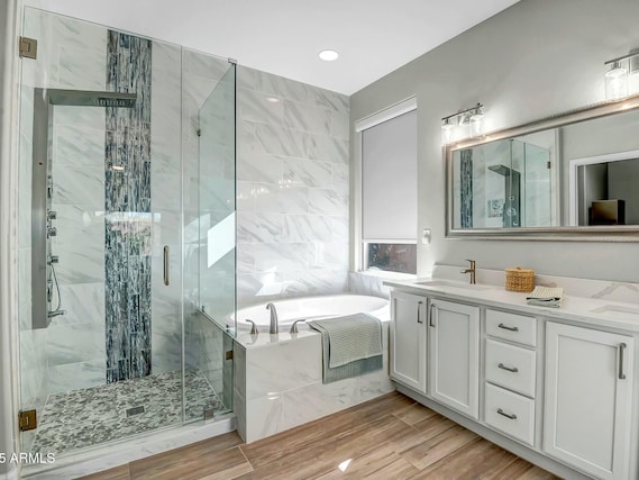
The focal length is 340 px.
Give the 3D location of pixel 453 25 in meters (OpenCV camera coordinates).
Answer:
(1.00, -1.60, 2.47)

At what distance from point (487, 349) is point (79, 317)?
2.95 metres

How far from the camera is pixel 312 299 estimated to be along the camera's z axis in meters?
3.40

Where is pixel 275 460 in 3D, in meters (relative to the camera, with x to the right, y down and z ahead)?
(-0.24, 1.22, 1.87)

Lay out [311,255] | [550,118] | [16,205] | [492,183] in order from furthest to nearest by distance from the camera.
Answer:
[311,255]
[492,183]
[550,118]
[16,205]

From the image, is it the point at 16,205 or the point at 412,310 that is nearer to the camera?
the point at 16,205

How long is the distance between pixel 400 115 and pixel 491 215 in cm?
143

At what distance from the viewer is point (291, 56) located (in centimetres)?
297

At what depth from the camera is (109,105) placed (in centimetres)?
260

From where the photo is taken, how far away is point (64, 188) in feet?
8.61

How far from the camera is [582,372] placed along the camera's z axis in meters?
1.50

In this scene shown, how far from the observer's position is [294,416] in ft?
7.17

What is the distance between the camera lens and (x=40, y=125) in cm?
206

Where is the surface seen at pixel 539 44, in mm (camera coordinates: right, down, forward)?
(1404, -1244, 2080)

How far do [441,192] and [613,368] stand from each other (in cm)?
166

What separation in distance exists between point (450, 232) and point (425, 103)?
1153mm

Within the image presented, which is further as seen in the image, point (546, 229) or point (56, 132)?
point (56, 132)

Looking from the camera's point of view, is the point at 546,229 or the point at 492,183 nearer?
the point at 546,229

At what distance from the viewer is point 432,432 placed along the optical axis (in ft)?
6.89

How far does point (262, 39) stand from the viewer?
107 inches

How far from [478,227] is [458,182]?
40 centimetres

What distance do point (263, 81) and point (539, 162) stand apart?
8.32 ft

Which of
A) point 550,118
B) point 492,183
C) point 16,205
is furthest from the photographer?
point 492,183
